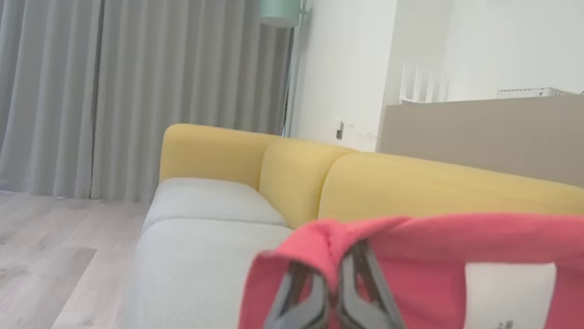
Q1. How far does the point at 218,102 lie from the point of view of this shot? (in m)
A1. Estimated at 3.88 metres.

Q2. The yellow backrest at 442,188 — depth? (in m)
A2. Maybe 1.01 metres.

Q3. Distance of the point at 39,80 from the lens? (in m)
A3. Its depth is about 3.56 metres.

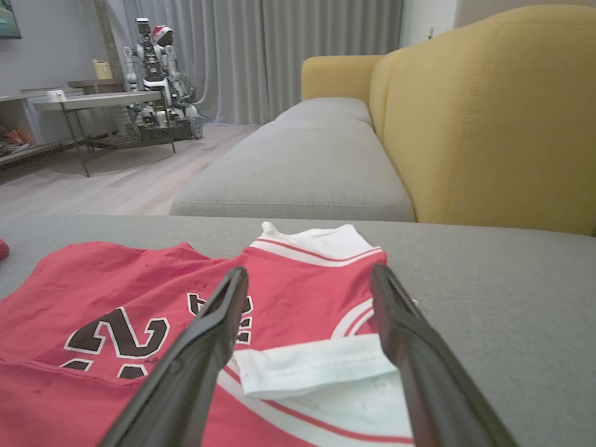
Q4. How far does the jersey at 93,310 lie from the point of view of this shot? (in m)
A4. Estimated at 0.28 metres.

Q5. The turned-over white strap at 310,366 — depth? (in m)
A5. Maybe 0.20 metres.

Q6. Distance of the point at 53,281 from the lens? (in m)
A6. Its depth is about 0.32 metres.

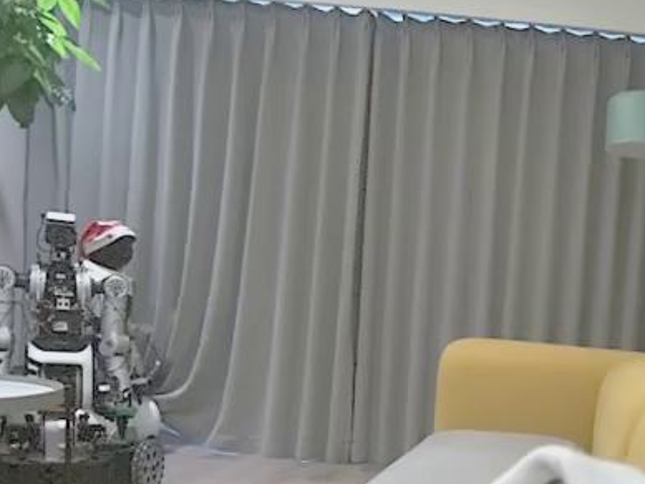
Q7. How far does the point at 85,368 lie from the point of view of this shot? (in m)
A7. Estimated at 3.15 metres.

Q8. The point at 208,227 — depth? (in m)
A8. Maybe 4.29 metres.

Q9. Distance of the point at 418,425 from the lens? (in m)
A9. Its depth is about 3.91 metres.

